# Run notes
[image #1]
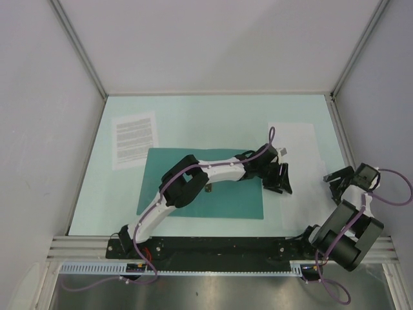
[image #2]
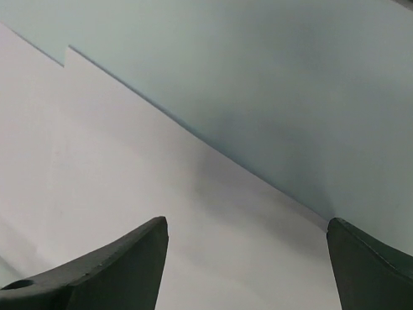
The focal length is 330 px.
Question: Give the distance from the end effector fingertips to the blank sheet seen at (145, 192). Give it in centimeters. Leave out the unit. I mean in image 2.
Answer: 8.8

